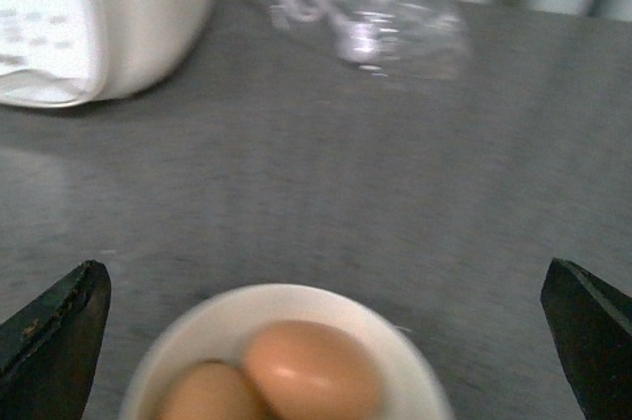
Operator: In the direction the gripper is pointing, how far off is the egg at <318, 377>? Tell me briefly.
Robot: The approach-axis offset between the TCP and the egg at <318, 377> is 6.1 centimetres.
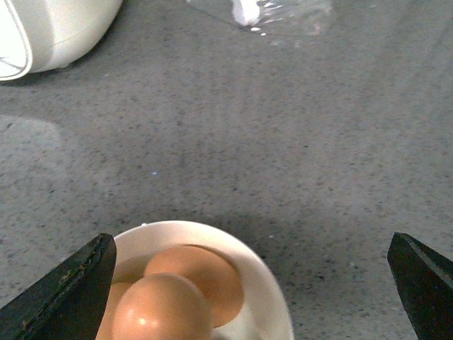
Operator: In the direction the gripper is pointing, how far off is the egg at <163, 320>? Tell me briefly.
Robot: The approach-axis offset between the TCP and the egg at <163, 320> is 0.6 centimetres.
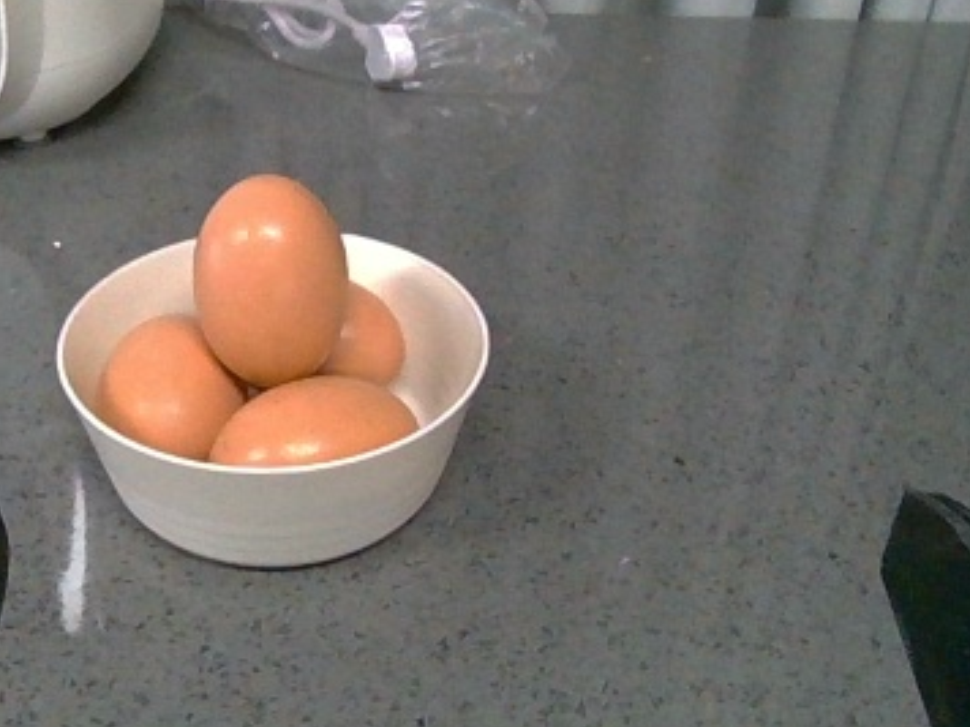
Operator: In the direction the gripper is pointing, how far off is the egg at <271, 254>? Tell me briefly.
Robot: The approach-axis offset between the TCP and the egg at <271, 254> is 17.3 centimetres.
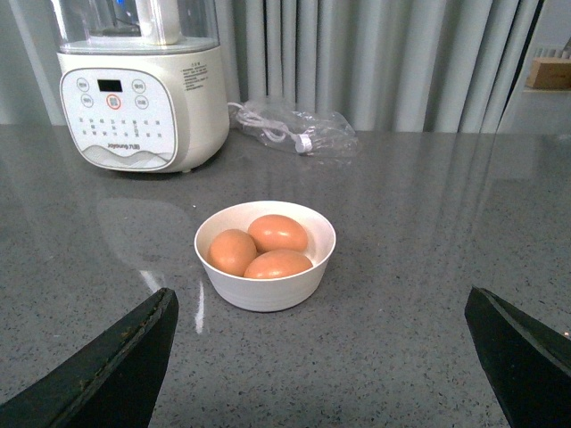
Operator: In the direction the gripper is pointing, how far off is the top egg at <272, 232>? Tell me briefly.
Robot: The approach-axis offset between the TCP and the top egg at <272, 232> is 19.7 centimetres.
